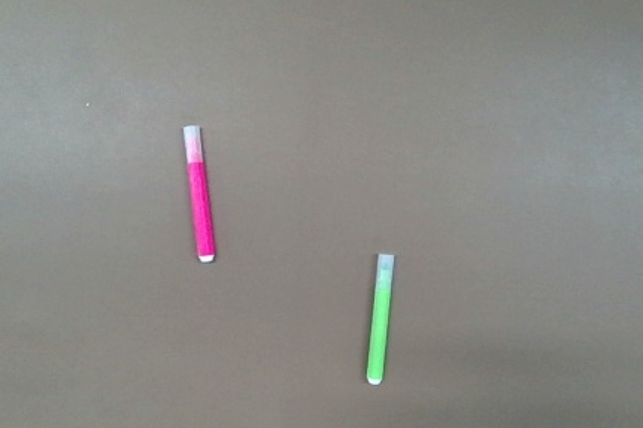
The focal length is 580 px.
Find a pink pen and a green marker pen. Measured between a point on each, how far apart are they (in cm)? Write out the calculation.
Pink pen: at (191, 133), depth ≈ 55.8 cm
Green marker pen: at (384, 269), depth ≈ 57.1 cm
Difference across the image ≈ 22.9 cm
Depth difference = 57.1 - 55.8 = 1.3 cm
Distance = sqrt(difference across the image^2 + depth difference^2) = sqrt(22.9^2 + 1.3^2) = 22.9 cm
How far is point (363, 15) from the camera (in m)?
0.55
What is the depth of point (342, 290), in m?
0.58
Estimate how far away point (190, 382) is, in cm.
59.5
